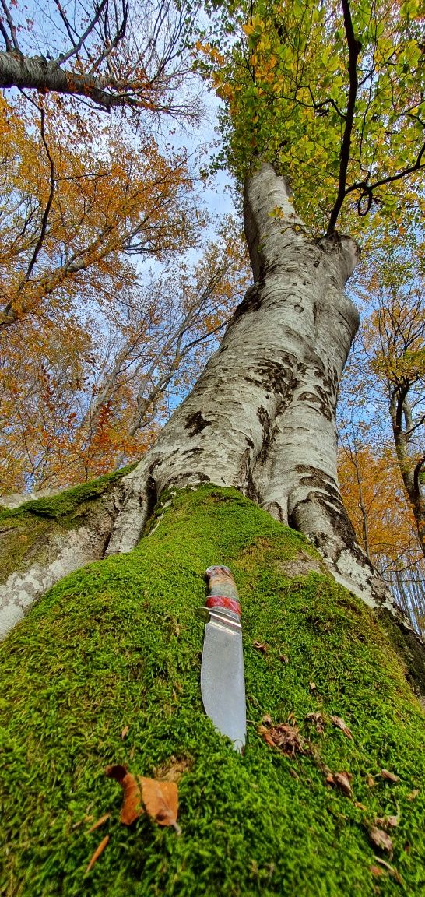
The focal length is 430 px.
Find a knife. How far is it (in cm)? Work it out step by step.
Location: (224, 657)
Opposite edges: (217, 566), (235, 749)
Apparent size = sqrt((235 - 217)^2 + (749 - 566)^2) = 184 px
Real size: about 20.1 cm
Depth = focal length * real size / apparent size = 430 * 20.1 / 184 = 47.0 cm
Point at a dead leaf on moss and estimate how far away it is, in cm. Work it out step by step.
Location: (147, 796)
Opposite edges: (105, 772), (179, 828)
Apparent size = sqrt((179 - 105)^2 + (828 - 772)^2) = 93 px
Real size: about 7.0 cm
Depth = focal length * real size / apparent size = 430 * 7.0 / 93 = 32.4 cm
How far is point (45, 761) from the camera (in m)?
0.34
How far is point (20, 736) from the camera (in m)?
0.35
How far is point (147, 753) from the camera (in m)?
0.35
